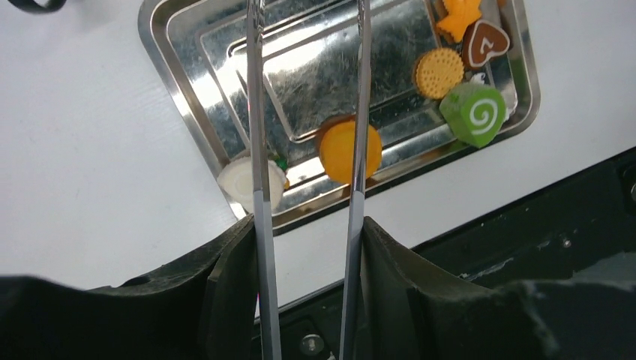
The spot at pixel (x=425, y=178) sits thirty-seven centimetres from the camera.
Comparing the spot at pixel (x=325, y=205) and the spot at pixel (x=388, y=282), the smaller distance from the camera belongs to the spot at pixel (x=388, y=282).
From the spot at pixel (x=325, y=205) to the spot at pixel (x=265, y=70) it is fifteen centimetres.
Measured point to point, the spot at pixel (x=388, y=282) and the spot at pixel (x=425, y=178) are thirty-one centimetres apart.
